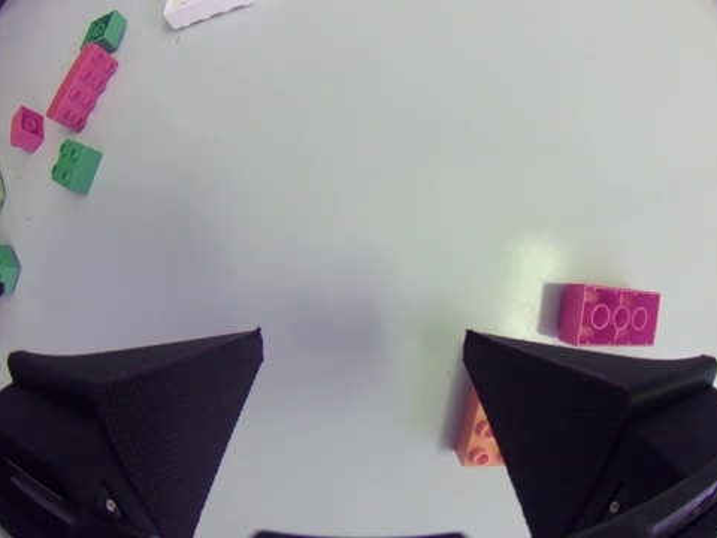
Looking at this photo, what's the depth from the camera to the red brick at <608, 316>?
0.141 metres
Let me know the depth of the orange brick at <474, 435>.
0.145 metres
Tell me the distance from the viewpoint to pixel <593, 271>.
0.162 metres
